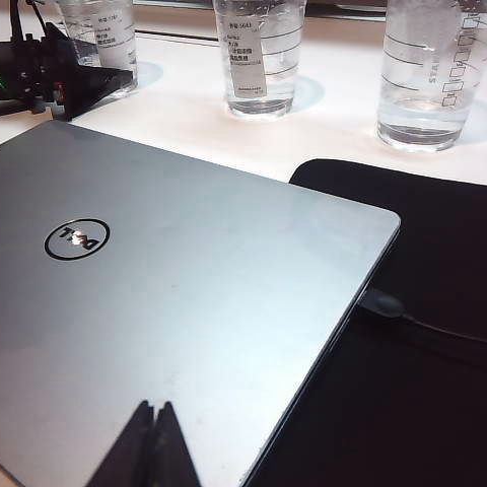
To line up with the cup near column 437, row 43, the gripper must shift right.
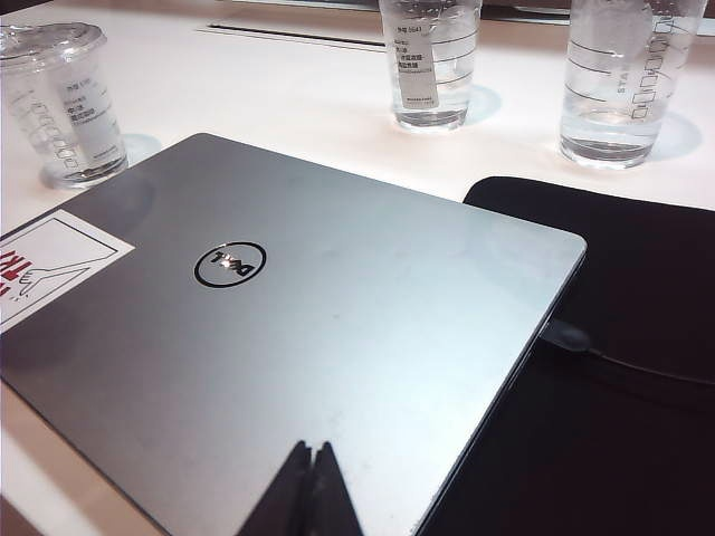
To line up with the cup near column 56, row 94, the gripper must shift left.
